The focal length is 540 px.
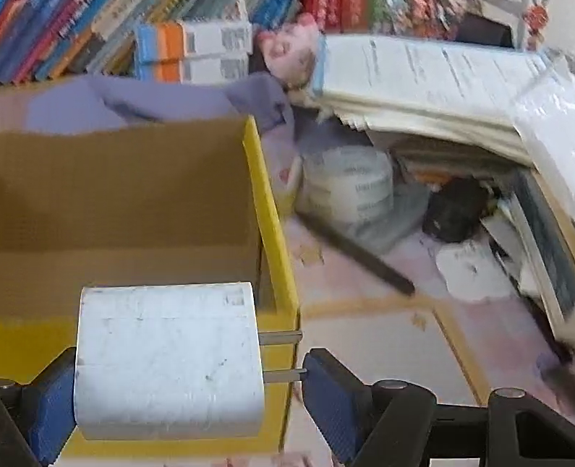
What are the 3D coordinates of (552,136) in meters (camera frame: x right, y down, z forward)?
(0.207, -0.073, 0.377)

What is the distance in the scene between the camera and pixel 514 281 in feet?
1.426

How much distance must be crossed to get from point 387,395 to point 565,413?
303 mm

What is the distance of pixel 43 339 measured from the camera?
0.215 meters

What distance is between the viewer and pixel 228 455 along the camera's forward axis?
0.293 meters

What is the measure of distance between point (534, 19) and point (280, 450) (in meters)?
0.641

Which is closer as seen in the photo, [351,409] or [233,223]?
[351,409]

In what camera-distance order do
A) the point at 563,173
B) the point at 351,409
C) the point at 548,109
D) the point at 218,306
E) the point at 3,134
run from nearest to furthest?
the point at 351,409 < the point at 218,306 < the point at 563,173 < the point at 3,134 < the point at 548,109

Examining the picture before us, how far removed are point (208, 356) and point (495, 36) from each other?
65.0cm

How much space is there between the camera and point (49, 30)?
2.117 ft

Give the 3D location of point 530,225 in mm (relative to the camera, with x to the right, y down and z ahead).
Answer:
(201, -7, 413)

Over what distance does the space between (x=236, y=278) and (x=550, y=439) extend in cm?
35.6

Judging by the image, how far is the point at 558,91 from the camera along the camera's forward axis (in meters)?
0.412

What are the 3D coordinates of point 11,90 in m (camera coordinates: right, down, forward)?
(-0.374, -0.202, 0.658)

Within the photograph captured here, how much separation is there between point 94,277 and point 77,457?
16.9 cm

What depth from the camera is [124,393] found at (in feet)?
0.374

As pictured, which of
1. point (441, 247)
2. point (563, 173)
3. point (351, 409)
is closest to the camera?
point (351, 409)

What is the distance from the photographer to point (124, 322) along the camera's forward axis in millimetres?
125

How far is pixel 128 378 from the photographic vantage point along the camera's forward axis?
0.116 m

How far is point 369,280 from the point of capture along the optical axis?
435mm

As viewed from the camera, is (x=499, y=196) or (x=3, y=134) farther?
(x=499, y=196)

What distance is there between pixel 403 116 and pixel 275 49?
23.4 cm

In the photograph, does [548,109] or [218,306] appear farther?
[548,109]
